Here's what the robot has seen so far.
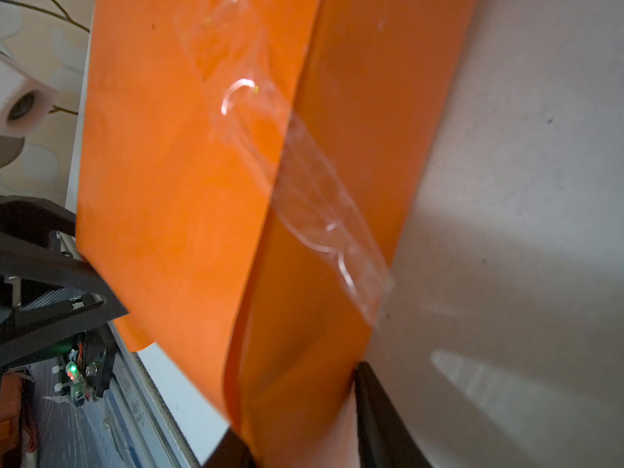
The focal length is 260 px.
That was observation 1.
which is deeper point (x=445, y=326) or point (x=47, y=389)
point (x=47, y=389)
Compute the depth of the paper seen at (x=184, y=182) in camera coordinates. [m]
0.08 m
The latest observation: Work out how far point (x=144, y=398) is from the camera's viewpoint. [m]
0.25 m
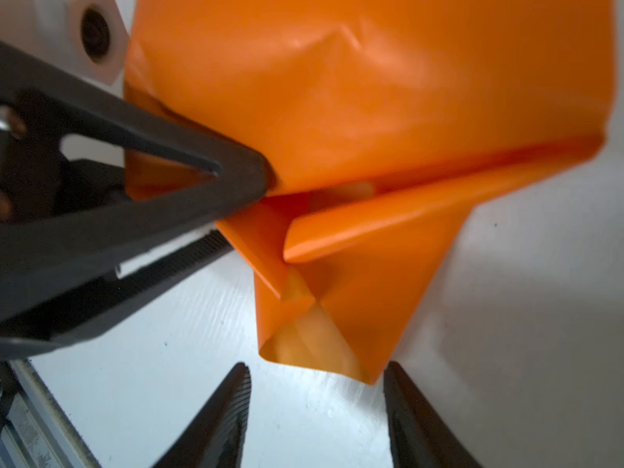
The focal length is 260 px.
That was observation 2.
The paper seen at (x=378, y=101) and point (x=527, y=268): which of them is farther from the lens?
point (x=527, y=268)
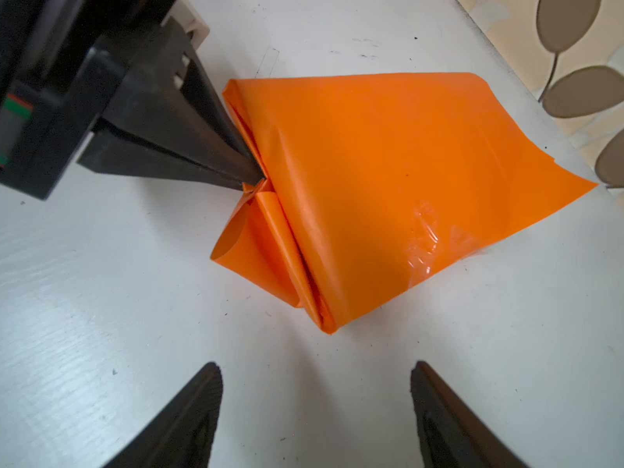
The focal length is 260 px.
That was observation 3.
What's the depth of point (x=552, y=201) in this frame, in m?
0.19 m
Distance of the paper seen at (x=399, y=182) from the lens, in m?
0.15 m
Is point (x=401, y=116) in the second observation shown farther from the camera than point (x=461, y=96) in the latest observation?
no
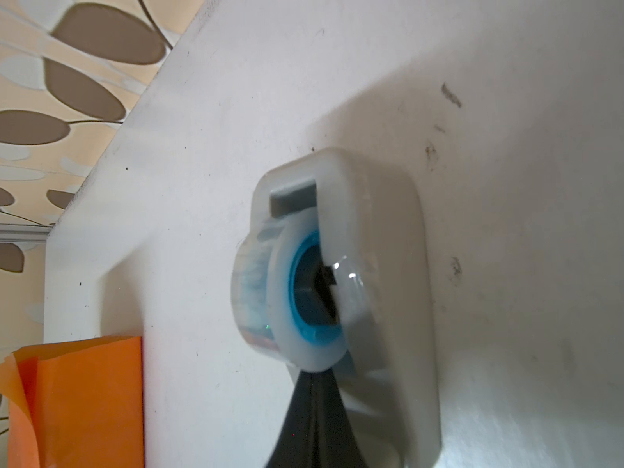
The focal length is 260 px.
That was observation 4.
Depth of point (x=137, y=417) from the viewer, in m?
0.26 m
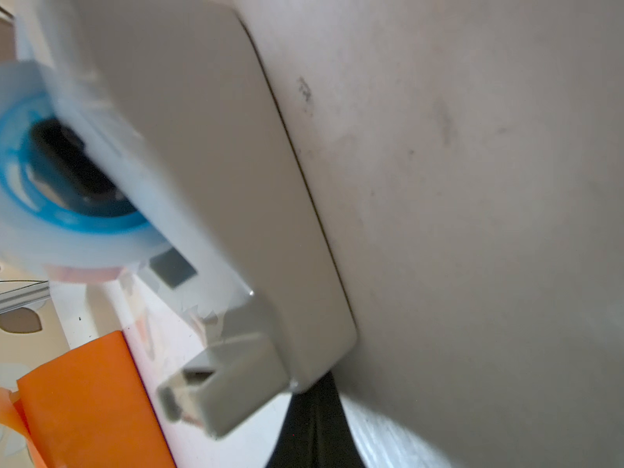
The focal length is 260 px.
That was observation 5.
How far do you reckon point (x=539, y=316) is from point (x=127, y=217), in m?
0.09 m
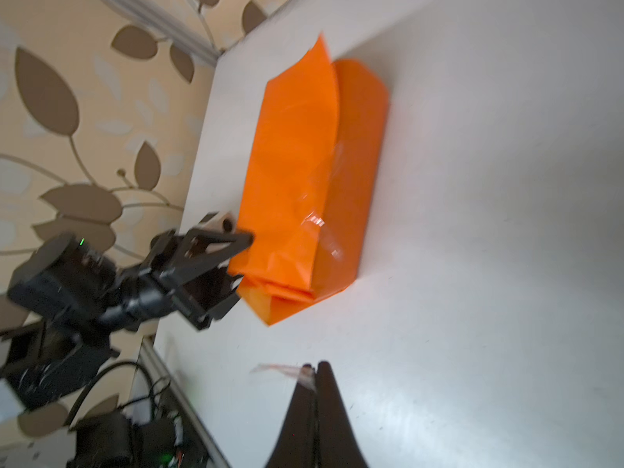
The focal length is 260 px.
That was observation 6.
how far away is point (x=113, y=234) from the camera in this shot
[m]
0.63 m
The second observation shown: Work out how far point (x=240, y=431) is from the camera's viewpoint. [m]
0.09 m
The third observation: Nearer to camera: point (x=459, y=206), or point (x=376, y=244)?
point (x=376, y=244)
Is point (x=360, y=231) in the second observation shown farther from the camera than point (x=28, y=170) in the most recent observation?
no
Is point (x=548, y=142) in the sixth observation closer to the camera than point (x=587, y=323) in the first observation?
no
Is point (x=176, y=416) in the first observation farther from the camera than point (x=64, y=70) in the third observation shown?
yes
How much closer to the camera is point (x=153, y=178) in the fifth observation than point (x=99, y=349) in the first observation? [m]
0.24 m
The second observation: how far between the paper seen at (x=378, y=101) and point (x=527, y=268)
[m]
0.10 m
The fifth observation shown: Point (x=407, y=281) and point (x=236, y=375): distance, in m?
0.05 m
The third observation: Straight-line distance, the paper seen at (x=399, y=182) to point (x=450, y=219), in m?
0.04 m
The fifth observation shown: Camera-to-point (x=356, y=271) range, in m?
0.08 m
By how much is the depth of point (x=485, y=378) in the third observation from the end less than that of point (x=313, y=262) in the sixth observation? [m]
0.12 m
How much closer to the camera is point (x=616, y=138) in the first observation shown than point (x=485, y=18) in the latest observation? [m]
0.15 m
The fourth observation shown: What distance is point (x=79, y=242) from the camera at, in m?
0.46 m
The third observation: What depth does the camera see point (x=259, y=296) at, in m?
0.19 m
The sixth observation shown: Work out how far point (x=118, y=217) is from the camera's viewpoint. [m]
0.63 m
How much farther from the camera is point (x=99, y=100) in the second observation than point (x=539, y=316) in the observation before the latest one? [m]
0.02 m
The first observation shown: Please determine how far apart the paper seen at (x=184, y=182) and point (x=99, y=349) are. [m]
0.32 m
